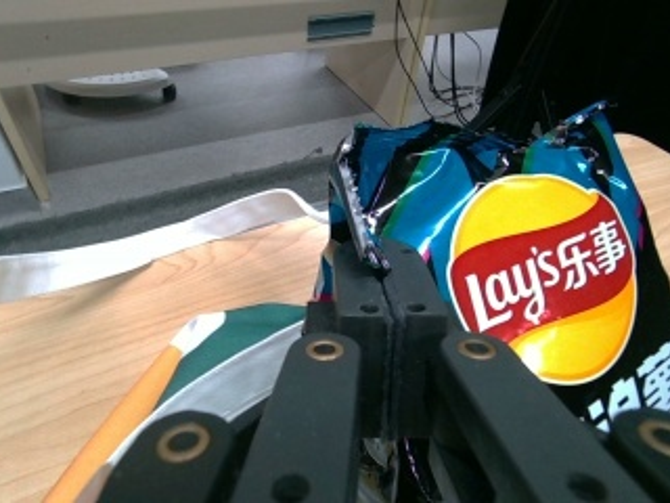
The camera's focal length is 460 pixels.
Operator: Say which is more distant from the camera: the spot at <7, 91> or the spot at <84, 122>.
Robot: The spot at <84, 122>.
Operator: So which is further, the spot at <176, 84> or the spot at <271, 344>?
Robot: The spot at <176, 84>.
Operator: Along the viewing direction, how far away is the spot at <120, 336>?
Robot: 27.4 cm.
Operator: How far away does the spot at <627, 68> sit from the point where this was shot?
Robot: 124.4 cm.
Operator: So how far away from us is the spot at <68, 227> in this picture?
Robot: 118.8 cm.
Operator: How far are the spot at <271, 344> and the spot at <84, 122> from each other?
Robot: 165.0 cm.
